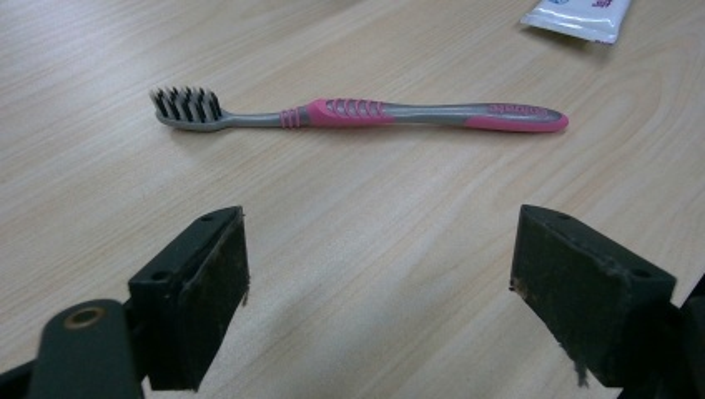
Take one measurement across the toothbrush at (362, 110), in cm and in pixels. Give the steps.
Real size ≈ 17.9 cm
Edges: (157, 109), (557, 111)
Size in pixels = √((557 − 157)² + (111 − 109)²) = 400 px
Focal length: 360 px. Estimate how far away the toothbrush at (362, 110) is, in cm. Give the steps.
Depth = focal length × real size ÷ size in pixels = 360 × 17.9 ÷ 400 = 16.1 cm
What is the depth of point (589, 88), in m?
0.18
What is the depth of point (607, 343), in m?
0.07
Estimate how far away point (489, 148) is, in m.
0.16
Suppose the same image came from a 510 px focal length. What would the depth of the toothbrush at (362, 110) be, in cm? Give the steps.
Depth = focal length × real size ÷ size in pixels = 510 × 17.9 ÷ 400 = 22.8 cm
